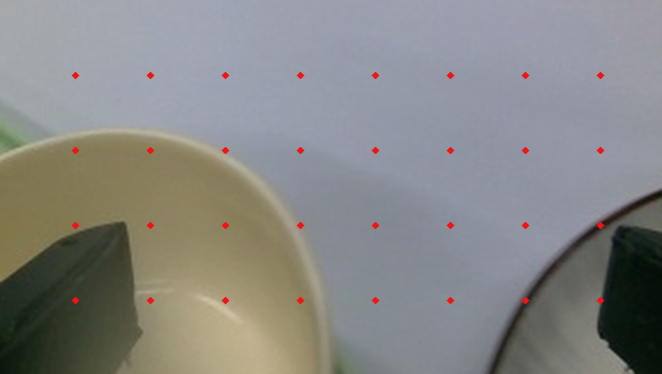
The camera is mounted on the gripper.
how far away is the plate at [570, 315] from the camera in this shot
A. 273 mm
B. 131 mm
B.

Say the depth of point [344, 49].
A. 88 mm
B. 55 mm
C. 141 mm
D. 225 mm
D.

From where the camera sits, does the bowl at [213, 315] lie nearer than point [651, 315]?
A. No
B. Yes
A.

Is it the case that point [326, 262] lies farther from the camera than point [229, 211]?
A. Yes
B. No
A.

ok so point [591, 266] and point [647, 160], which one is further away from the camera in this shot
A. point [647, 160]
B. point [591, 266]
A.

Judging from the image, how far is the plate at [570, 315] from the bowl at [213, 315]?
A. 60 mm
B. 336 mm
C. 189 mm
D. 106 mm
D.

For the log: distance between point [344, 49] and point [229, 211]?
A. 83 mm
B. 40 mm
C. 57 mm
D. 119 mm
D.

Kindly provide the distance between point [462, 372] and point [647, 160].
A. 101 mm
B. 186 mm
A.

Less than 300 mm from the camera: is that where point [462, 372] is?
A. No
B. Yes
B.

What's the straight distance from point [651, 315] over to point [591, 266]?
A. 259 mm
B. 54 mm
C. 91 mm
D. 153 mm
B.

